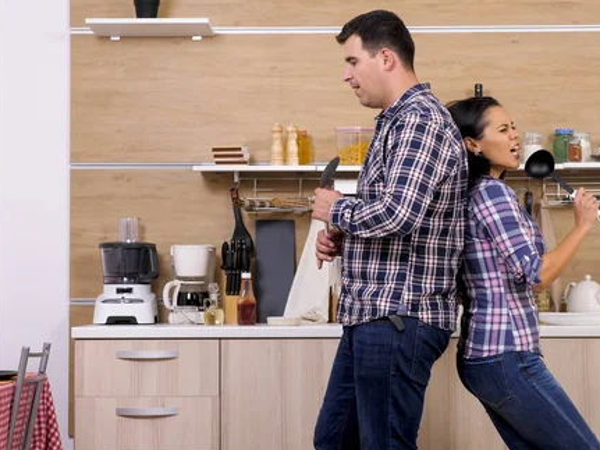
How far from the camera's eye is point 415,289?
7.68 ft

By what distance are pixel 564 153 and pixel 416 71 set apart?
2.06 feet

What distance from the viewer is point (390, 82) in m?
2.46

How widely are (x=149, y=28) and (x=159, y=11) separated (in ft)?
0.49

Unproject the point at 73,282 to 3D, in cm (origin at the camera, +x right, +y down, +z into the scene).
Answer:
(-85, 21, 406)

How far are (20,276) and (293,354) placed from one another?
120cm

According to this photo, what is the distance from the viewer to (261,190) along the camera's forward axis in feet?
13.3

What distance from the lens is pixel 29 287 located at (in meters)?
4.08

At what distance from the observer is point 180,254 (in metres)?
3.85

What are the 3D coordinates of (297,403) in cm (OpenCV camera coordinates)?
(-1, 58, 351)

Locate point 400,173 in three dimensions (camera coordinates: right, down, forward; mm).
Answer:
(213, -110, 2274)

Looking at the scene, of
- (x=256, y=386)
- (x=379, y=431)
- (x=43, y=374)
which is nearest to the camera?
(x=379, y=431)

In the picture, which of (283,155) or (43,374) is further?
(283,155)

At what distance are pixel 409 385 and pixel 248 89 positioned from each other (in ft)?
6.52

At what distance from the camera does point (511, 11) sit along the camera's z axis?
402cm

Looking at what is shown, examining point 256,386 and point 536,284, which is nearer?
point 536,284

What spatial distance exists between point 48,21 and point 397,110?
2.15m

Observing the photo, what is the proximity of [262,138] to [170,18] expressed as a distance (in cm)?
56

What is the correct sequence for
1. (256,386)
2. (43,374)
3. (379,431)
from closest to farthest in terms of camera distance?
1. (379,431)
2. (43,374)
3. (256,386)

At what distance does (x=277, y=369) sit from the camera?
11.5 ft

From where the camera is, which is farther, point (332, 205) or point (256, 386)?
point (256, 386)

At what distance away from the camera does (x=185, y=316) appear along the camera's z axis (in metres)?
3.80

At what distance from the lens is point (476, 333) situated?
7.59ft
